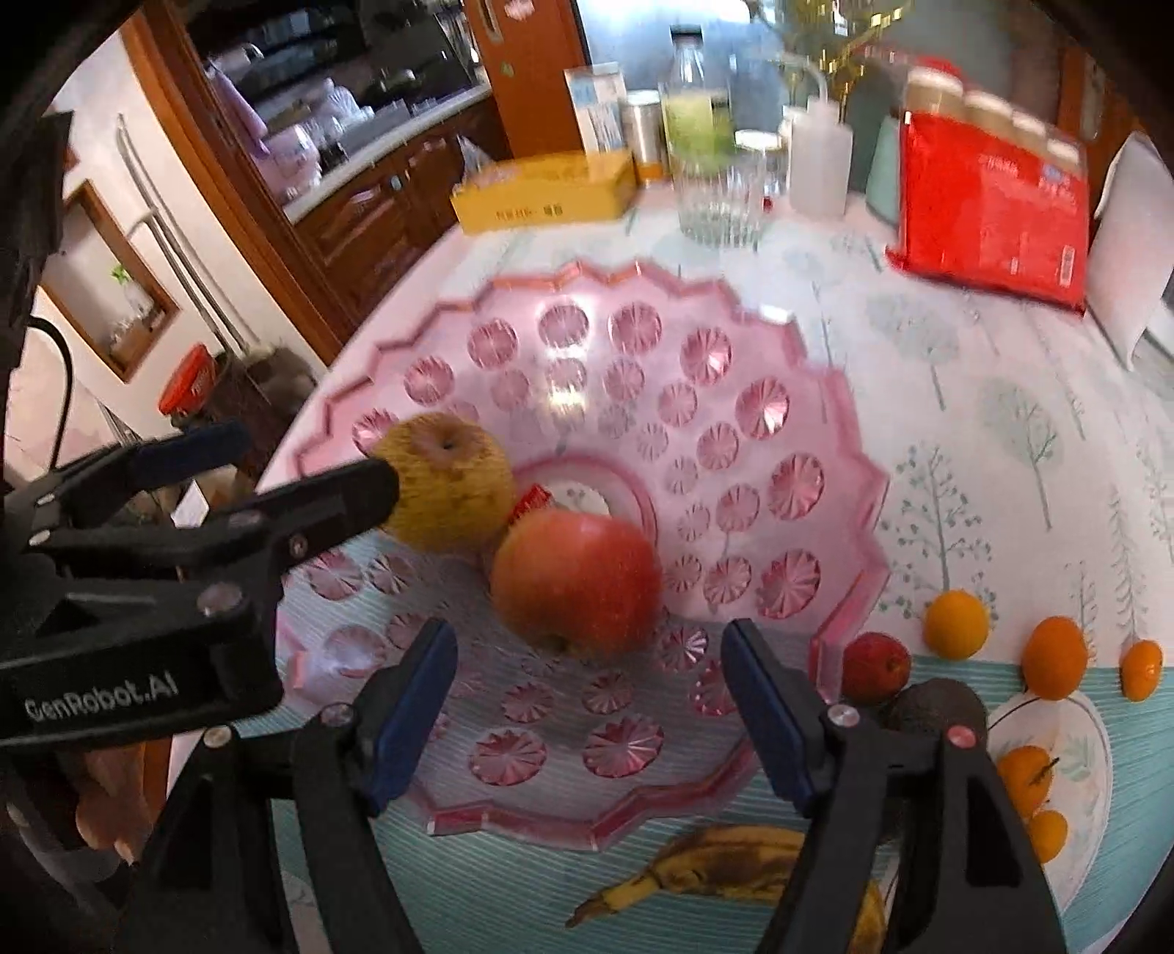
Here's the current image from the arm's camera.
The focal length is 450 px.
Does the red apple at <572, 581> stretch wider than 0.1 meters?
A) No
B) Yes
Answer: A)
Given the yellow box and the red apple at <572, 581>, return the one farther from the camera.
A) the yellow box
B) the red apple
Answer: A)
